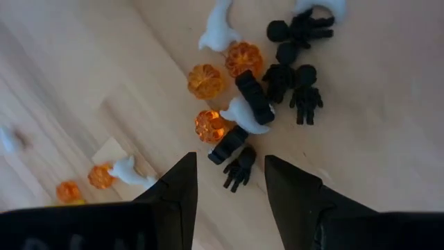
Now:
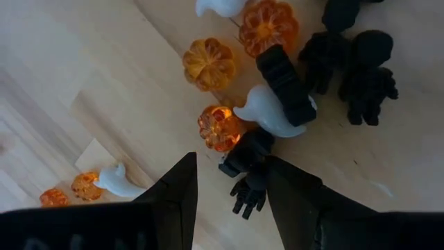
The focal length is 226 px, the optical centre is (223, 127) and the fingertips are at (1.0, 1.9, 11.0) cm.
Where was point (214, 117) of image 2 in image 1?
[206, 118]
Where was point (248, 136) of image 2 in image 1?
[229, 131]
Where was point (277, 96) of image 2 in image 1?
[249, 104]
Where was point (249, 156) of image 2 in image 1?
[231, 147]
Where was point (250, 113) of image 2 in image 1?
[231, 115]
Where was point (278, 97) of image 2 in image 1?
[250, 105]
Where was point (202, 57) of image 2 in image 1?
[200, 76]
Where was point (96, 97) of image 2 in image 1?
[118, 103]
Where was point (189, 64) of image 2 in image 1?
[191, 80]
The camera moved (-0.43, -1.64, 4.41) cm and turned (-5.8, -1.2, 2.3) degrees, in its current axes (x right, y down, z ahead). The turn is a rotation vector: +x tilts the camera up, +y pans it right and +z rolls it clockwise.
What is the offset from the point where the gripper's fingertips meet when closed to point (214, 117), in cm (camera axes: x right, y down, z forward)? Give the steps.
Match in image 1: (206, 118)
Lens distortion: small
Without the rotation = (206, 118) rotated by (5.8, 1.2, -2.3) degrees = (210, 96)
Parallax in y = 96 − 117 = -21 px
Pixels from centre = 96 − 127 = -31 px
Depth = (focal length × move down − pixels from centre × move ahead) ÷ parallax = (226 × (-1.64) − (-31) × 4.41) ÷ (-21) = (-370.64 − (-136.71)) ÷ (-21) = -233.93 ÷ (-21) = 11.1 cm
Right of the camera = (x − centre x) × depth ÷ focal length = (214 − 223) × 11.1 ÷ 226 = -0.4 cm
Down from the camera = (y − centre y) × depth ÷ focal length = (117 − 127) × 11.1 ÷ 226 = -0.5 cm
From the fingertips = (right, down, depth) − fingertips = (-0.4, -0.5, 11.1) − (1.0, 1.9, 11.0) = (-1.4, -2.4, 0.1) cm
Between the fingers? no
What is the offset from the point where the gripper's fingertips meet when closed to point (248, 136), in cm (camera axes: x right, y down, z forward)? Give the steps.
Match in image 1: (229, 131)
Lens distortion: small
Without the rotation = (229, 131) rotated by (5.8, 1.2, -2.3) degrees = (233, 108)
Parallax in y = 108 − 136 = -28 px
Pixels from centre = 108 − 127 = -19 px
Depth = (focal length × move down − pixels from centre × move ahead) ÷ parallax = (226 × (-1.64) − (-19) × 4.41) ÷ (-28) = (-370.64 − (-83.79)) ÷ (-28) = -286.85 ÷ (-28) = 10.2 cm
Right of the camera = (x − centre x) × depth ÷ focal length = (248 − 223) × 10.2 ÷ 226 = 1.1 cm
Down from the camera = (y − centre y) × depth ÷ focal length = (136 − 127) × 10.2 ÷ 226 = 0.4 cm
From the fingertips = (right, down, depth) − fingertips = (1.1, 0.4, 10.2) − (1.0, 1.9, 11.0) = (0.1, -1.5, -0.8) cm
Between the fingers? maybe
